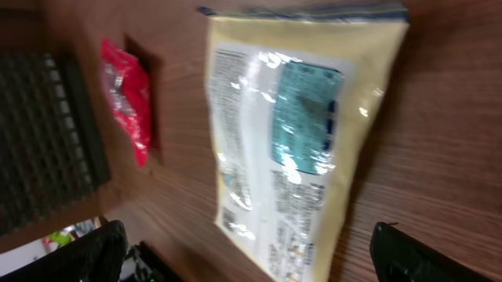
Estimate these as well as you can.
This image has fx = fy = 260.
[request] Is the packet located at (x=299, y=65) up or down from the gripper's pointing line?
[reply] Up.
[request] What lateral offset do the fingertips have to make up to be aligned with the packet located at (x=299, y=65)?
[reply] 2.7 centimeters to the right.
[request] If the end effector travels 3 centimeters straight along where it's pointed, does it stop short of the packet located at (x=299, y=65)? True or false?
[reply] True.
